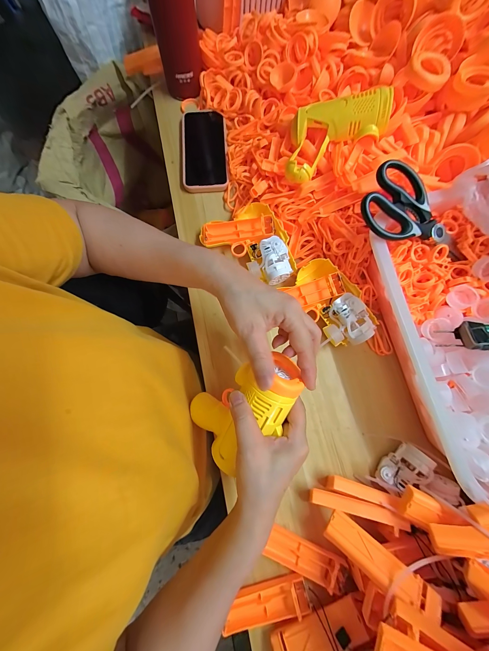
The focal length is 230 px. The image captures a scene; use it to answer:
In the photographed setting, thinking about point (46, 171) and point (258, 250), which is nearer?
point (258, 250)

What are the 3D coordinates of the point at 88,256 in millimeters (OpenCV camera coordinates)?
(-192, -84, 287)

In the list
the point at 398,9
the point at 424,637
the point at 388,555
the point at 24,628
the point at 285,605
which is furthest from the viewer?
the point at 398,9

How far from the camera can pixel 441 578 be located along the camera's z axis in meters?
0.253

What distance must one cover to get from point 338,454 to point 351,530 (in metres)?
0.083

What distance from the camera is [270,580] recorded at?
292mm

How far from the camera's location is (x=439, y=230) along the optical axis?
29.9cm

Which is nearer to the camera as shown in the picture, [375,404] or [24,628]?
[24,628]

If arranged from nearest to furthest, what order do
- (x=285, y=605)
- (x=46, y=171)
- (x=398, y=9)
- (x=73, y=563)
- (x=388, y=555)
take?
1. (x=73, y=563)
2. (x=388, y=555)
3. (x=285, y=605)
4. (x=398, y=9)
5. (x=46, y=171)

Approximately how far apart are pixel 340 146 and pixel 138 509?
1.590ft

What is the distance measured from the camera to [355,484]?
296 millimetres

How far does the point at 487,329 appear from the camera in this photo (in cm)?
26.5

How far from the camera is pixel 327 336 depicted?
1.112 ft

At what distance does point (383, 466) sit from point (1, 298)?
0.439m

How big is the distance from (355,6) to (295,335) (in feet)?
1.746

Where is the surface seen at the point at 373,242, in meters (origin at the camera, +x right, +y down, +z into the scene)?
(0.165, -0.107, 0.300)

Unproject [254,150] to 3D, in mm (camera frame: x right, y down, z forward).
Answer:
(17, -288, 383)

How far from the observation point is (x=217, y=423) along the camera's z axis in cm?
28.6

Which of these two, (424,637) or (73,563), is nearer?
(73,563)

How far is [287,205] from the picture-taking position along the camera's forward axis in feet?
1.180

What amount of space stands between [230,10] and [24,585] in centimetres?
74.9

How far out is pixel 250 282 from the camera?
0.221m

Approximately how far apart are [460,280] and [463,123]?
225 mm
